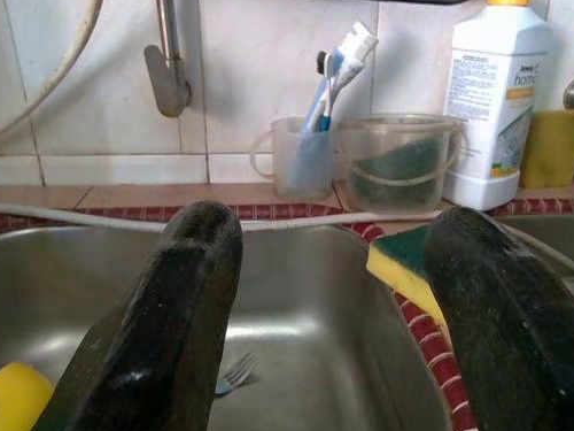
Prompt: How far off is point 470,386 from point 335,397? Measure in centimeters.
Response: 40.5 cm

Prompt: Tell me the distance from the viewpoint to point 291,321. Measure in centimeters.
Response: About 52.7 cm from the camera.

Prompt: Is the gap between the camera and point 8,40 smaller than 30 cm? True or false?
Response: False

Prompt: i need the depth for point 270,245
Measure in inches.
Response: 19.1 in from the camera.

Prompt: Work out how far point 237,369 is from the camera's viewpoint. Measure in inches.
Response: Approximately 19.5 in.

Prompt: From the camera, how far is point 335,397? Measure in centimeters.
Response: Looks like 46.0 cm.

